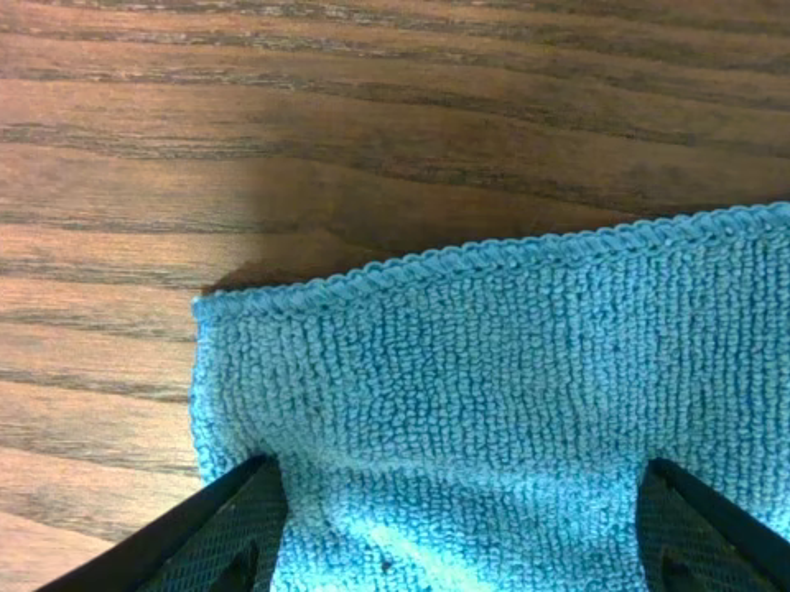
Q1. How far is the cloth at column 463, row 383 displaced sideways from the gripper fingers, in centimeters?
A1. Right: 0.2 centimeters

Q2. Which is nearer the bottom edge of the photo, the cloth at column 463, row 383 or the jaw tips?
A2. The jaw tips

